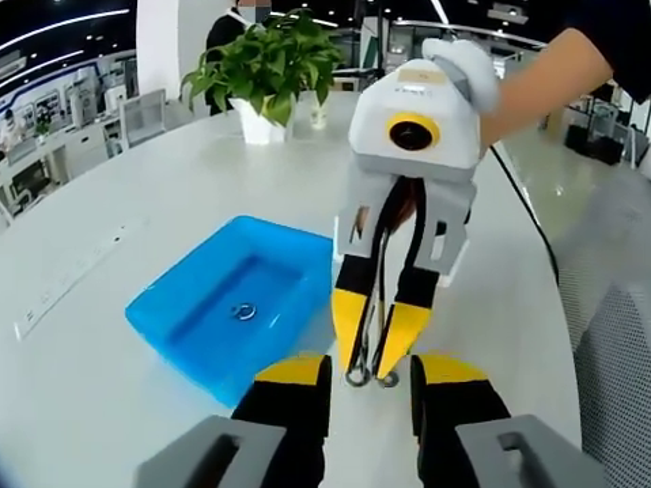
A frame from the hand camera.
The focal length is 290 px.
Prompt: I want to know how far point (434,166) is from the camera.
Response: 6.0 in.

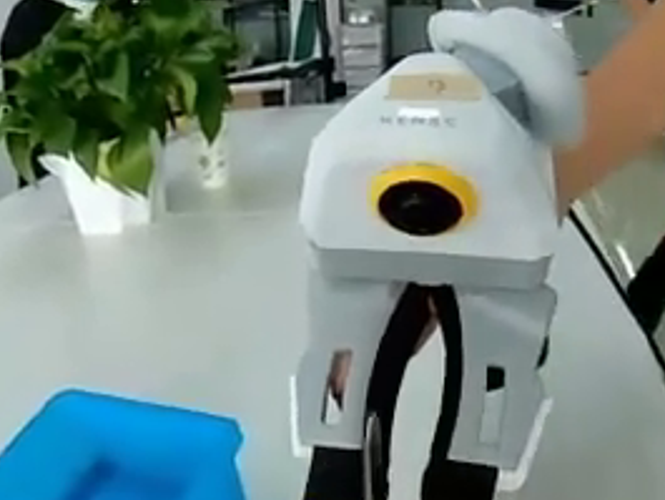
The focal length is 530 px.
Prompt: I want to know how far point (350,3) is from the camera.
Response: 222.3 in.

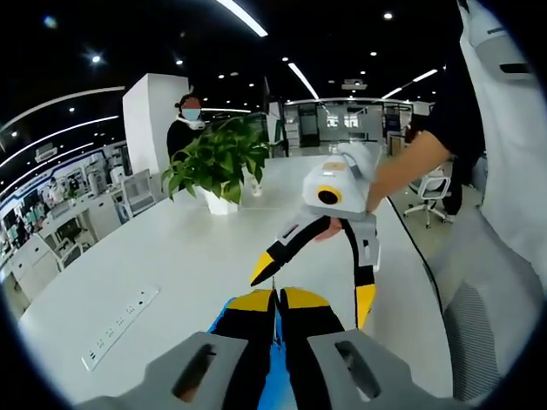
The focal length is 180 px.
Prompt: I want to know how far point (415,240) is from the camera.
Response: 53.8 in.

